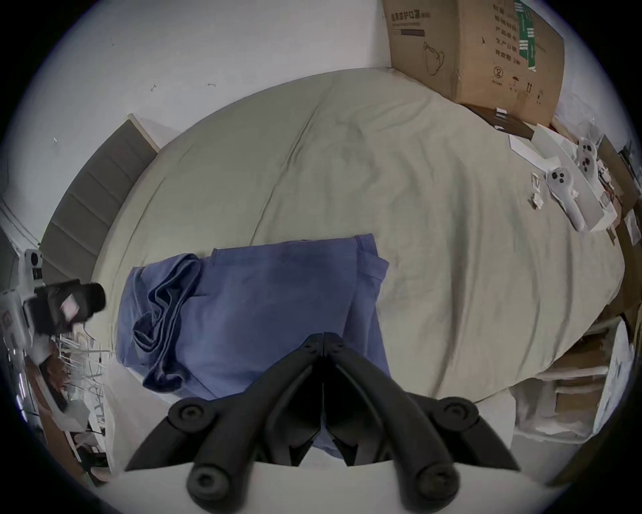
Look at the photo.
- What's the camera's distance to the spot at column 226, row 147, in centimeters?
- 39.1 cm.
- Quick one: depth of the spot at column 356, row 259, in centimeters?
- 17.8 cm.
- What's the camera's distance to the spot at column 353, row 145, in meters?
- 0.270 m.
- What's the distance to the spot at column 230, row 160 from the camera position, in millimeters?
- 346 mm.
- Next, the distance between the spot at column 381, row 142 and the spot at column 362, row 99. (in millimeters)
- 235 mm.
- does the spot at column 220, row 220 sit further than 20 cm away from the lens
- Yes.
